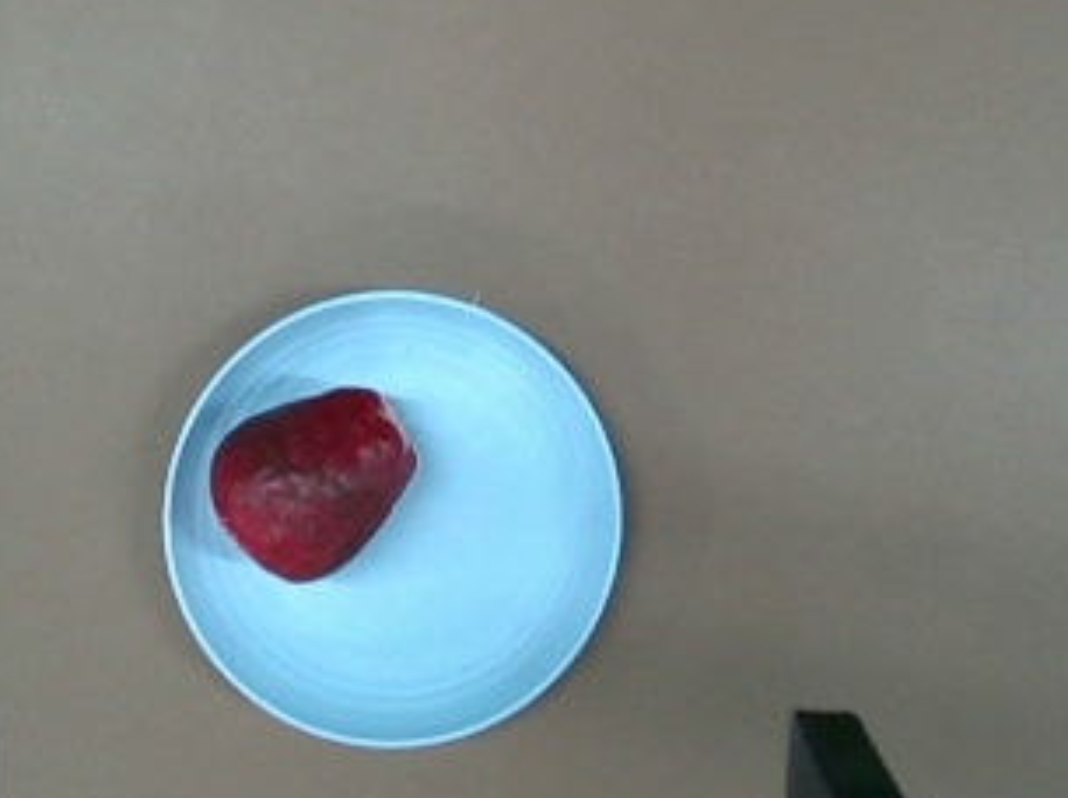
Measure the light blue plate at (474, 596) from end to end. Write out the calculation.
Physical size ~ 19.7 cm
Edge pixels: (393, 292), (393, 747)
Size in the image = 747 - 292 = 455 px
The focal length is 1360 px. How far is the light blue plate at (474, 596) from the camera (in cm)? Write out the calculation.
Distance from the camera = focal length * physical size / size in the image = 1360 * 19.7 / 455 = 58.9 cm
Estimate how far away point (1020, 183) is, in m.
0.626
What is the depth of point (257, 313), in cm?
61.1
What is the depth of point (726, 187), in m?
0.621
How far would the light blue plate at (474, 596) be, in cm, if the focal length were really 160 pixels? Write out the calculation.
Distance from the camera = focal length * physical size / size in the image = 160 * 19.7 / 455 = 6.9 cm
